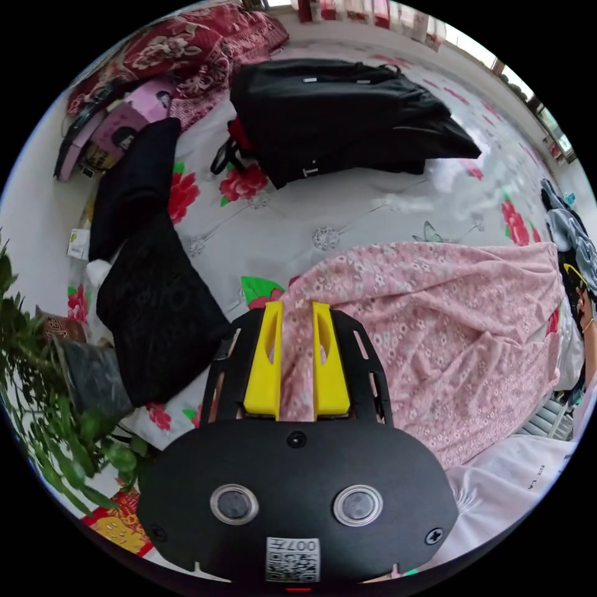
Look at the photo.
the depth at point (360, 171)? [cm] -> About 21.2cm.
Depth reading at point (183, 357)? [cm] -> About 18.6cm.
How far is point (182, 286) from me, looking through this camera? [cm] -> About 18.5cm.
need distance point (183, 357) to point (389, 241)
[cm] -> About 30.9cm.
